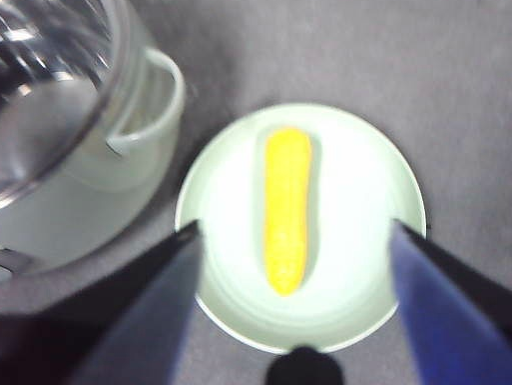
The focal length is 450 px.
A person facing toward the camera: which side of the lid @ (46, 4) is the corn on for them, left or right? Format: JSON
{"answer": "left"}
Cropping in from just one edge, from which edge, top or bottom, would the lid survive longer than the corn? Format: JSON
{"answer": "bottom"}
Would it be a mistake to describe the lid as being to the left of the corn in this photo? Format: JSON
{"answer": "no"}
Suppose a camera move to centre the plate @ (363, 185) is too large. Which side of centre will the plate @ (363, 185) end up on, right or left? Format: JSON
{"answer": "left"}
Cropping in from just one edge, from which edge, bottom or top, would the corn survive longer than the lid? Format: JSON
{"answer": "top"}
